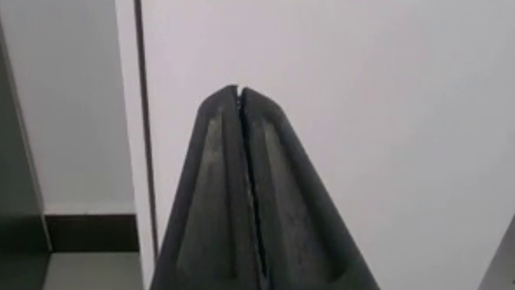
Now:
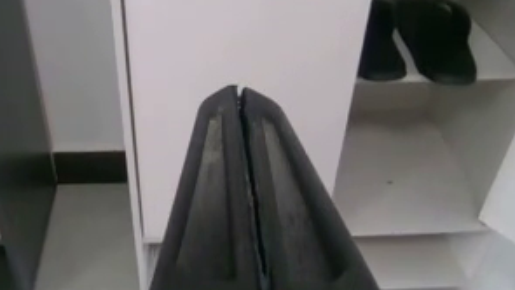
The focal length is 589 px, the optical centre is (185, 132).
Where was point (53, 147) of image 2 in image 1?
[44, 208]
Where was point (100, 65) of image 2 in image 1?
[108, 105]
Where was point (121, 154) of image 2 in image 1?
[135, 214]
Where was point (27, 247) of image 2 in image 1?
out of view
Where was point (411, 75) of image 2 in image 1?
out of view
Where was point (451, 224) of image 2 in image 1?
out of view
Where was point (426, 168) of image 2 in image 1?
out of view
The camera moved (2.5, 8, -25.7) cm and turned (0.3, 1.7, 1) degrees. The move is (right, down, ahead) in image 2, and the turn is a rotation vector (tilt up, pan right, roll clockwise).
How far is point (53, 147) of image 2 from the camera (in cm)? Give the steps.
Match in image 1: (44, 208)
Lens distortion: small
Without the rotation = (44, 208) rotated by (-0.3, -1.7, -1) degrees = (27, 214)
Shift in y = 214 − 147 = 67 px
Pixels from centre = 214 − 132 = 82 px
Depth = (focal length × move down − pixels from centre × move ahead) / shift = (589 × 8 − 82 × (-25.7)) / 67 = (4712 − (-2107.4)) / 67 = 6819.4 / 67 = 101.8 cm
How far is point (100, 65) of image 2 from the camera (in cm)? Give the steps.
Match in image 1: (108, 105)
Lens distortion: small
Without the rotation = (108, 105) rotated by (-0.3, -1.7, -1) degrees = (90, 109)
Shift in y = 109 − 65 = 44 px
Pixels from centre = 109 − 132 = -23 px
Depth = (focal length × move down − pixels from centre × move ahead) / shift = (589 × 8 − (-23) × (-25.7)) / 44 = (4712 − 591.1) / 44 = 4120.9 / 44 = 93.7 cm
